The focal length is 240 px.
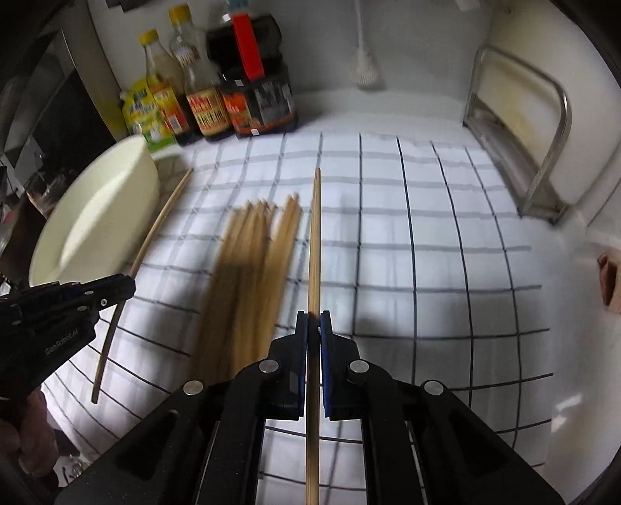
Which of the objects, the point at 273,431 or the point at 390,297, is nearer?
the point at 273,431

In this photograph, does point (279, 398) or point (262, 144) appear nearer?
point (279, 398)

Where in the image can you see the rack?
[543,155]

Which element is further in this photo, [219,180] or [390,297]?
[219,180]

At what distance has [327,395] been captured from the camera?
0.069m

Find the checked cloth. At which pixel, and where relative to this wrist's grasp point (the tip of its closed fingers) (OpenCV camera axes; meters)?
(427, 253), offset (0.098, -0.047, 0.059)

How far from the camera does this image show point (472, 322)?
5.96 inches

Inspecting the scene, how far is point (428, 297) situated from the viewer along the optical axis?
17.1 centimetres

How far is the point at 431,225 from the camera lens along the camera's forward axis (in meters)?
0.199

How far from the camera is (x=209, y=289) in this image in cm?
19.8

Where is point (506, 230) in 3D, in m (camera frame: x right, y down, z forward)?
(0.189, -0.033, 0.173)

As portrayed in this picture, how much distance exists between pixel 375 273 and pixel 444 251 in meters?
0.066

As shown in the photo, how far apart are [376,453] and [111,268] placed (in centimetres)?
30.4

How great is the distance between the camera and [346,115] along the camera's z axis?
33.0 centimetres

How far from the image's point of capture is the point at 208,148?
0.295m

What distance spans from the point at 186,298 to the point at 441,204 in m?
0.262

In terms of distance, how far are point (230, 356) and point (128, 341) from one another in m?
0.126

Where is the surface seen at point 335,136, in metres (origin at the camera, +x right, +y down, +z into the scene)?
(0.028, -0.157, 0.260)

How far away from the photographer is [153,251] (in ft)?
0.771
